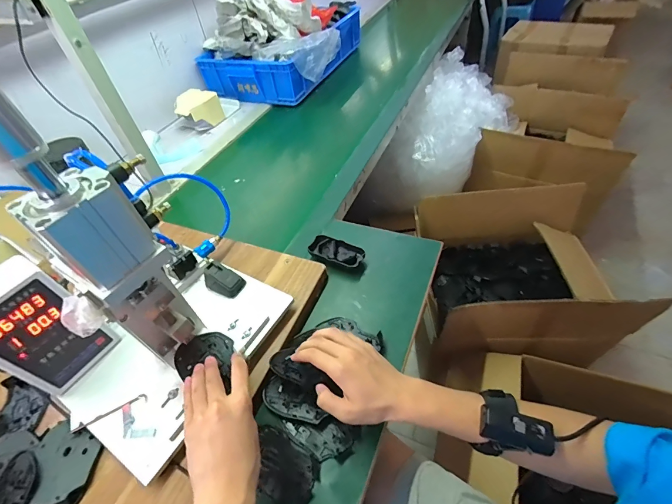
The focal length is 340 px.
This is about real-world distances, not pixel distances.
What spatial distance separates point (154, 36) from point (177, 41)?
0.270 feet

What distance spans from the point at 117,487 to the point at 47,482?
0.079m

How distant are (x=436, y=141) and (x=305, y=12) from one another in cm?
58.9

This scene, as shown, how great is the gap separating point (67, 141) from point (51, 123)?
47 millimetres

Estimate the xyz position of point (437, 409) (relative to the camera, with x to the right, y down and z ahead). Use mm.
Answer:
(120, 187, 401)

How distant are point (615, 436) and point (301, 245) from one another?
544mm

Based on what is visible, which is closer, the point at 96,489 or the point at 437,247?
the point at 96,489

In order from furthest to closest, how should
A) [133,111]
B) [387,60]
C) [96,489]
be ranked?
[387,60] > [133,111] > [96,489]

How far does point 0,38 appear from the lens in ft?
2.324

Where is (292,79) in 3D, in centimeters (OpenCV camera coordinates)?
(-13.9, -55.5, 109.1)

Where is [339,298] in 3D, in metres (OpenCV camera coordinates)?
(0.007, 0.085, 0.615)

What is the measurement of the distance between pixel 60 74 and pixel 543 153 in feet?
4.570

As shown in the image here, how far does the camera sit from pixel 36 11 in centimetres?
58.4

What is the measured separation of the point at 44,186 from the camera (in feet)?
0.853

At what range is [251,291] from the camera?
0.576 m

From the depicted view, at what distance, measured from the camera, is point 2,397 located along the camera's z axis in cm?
52.6

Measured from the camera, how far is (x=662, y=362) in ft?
4.519

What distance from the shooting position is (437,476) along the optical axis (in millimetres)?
549

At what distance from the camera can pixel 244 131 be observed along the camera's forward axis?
3.489 ft

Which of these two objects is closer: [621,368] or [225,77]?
[225,77]

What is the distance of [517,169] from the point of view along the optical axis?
130.7 centimetres

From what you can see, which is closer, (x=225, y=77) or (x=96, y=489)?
(x=96, y=489)

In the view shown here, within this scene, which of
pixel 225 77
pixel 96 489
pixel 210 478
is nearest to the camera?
pixel 210 478
